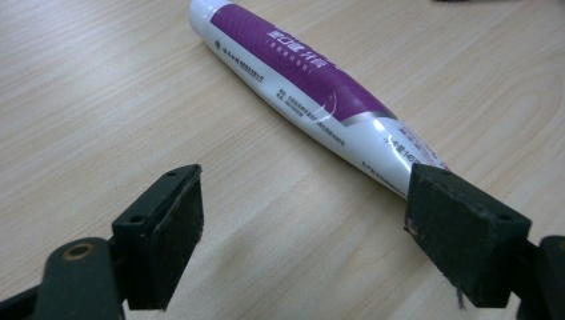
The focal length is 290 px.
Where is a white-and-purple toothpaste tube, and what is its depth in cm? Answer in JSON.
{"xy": [316, 96], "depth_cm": 13.8}
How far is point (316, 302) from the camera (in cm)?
11.3
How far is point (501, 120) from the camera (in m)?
0.156
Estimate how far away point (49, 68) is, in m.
0.180
